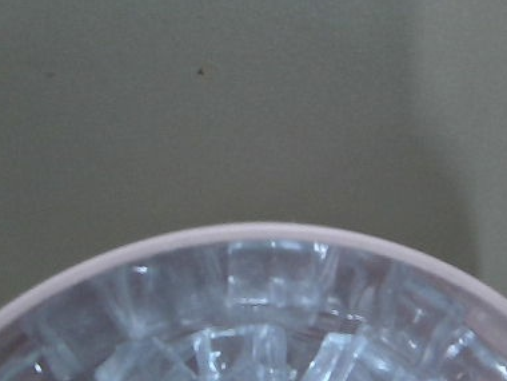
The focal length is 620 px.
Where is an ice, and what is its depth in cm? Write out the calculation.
Location: (243, 372)
Endpoints: (199, 376), (288, 368)
Size in the image = √((288 − 199)² + (376 − 368)²) = 89 px
Actual size ≈ 2.4 cm
Depth = focal length × actual size / size in the image = 620 × 2.4 / 89 = 16.7 cm
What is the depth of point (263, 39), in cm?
22.0
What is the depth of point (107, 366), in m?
0.165
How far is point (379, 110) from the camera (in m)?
0.226
